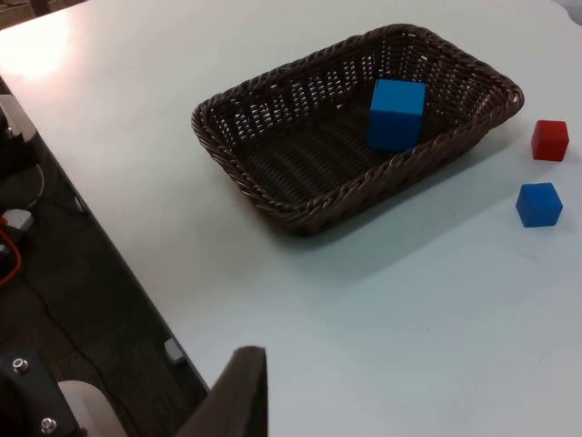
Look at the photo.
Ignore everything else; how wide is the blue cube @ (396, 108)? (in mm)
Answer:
It's about 50 mm across.
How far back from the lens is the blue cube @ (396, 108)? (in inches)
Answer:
Depth: 21.2 in.
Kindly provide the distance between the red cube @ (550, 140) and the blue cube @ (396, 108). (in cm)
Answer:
roughly 16.0 cm
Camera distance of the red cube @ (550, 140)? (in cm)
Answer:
About 55.7 cm.
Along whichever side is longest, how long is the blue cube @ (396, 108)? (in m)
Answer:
Somewhere around 0.069 m.
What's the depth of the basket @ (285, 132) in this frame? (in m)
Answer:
The basket @ (285, 132) sits about 0.609 m away.
